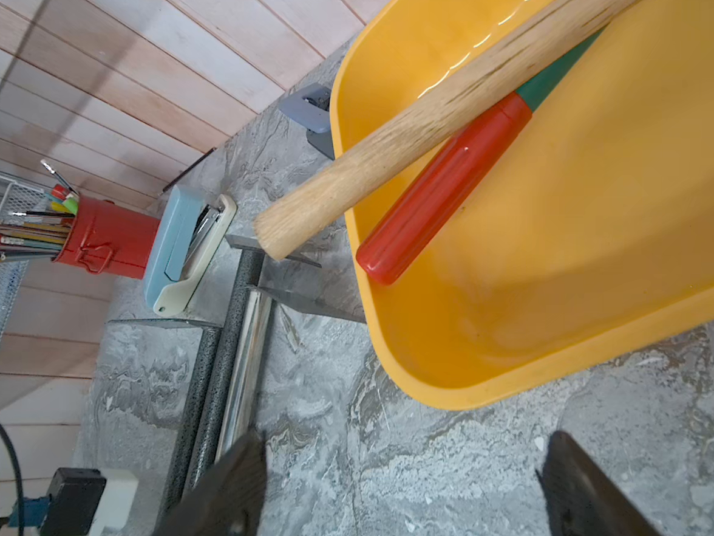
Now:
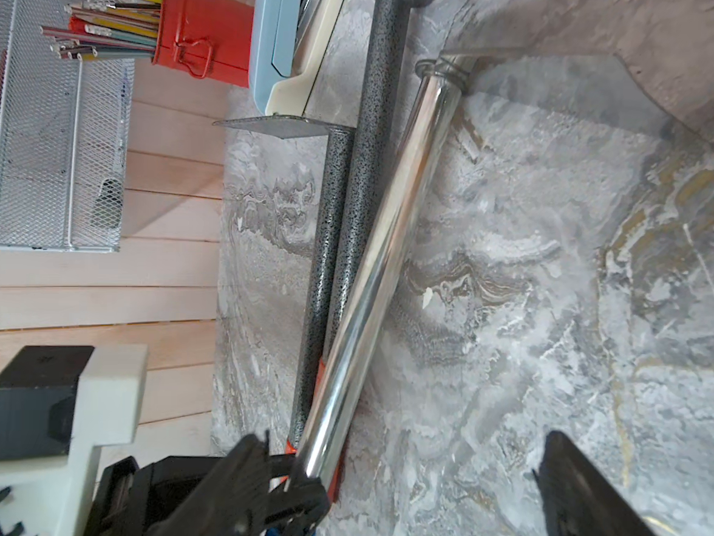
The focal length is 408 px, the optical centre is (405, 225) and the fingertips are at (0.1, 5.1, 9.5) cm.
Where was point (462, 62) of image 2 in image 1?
[289, 292]
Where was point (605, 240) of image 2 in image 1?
[350, 400]
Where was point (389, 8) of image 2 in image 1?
[250, 256]
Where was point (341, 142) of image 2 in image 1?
[211, 337]
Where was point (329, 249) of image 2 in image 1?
[193, 419]
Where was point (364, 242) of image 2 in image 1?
[221, 412]
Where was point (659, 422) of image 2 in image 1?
[369, 503]
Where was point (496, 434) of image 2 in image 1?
out of view
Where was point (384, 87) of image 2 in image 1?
[244, 303]
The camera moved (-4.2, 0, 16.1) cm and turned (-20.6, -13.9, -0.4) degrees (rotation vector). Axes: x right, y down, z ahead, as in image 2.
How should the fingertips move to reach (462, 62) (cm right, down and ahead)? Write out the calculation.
In image 1: (289, 292)
Lens distortion: small, but non-square pixels can throw off triangulation
Estimated depth ≈ 21.4 cm
Right of the camera ≈ 3.0 cm
Down from the camera ≈ -8.0 cm
From the fingertips = (right, down, depth) - fingertips = (3.0, -8.0, 21.4) - (0.1, 5.1, 9.5) = (2.9, -13.1, 11.9) cm
Would the fingertips close on that exact spot? no
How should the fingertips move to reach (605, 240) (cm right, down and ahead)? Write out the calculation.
In image 1: (350, 400)
Lens distortion: small
With the camera's turn undone = (350, 400) rotated by (20.6, 13.9, 0.4) degrees = (450, 243)
Disparity in x = 450 - 605 = -155 px
Pixels from centre = 450 - 405 = 45 px
Depth = (focal length × move right - pixels from centre × move ahead) / disparity = (408 × (-4.2) - 45 × 16.1) / (-155) = (-1713.6 - 724.5) / (-155) = -2438.1 / (-155) = 15.7 cm
Right of the camera = (x - centre x) × depth / focal length = (605 - 405) × 15.7 / 408 = 7.7 cm
Down from the camera = (y - centre y) × depth / focal length = (240 - 225) × 15.7 / 408 = 0.6 cm
From the fingertips = (right, down, depth) - fingertips = (7.7, 0.6, 15.7) - (0.1, 5.1, 9.5) = (7.6, -4.5, 6.2) cm
Would the fingertips close on that exact spot? no
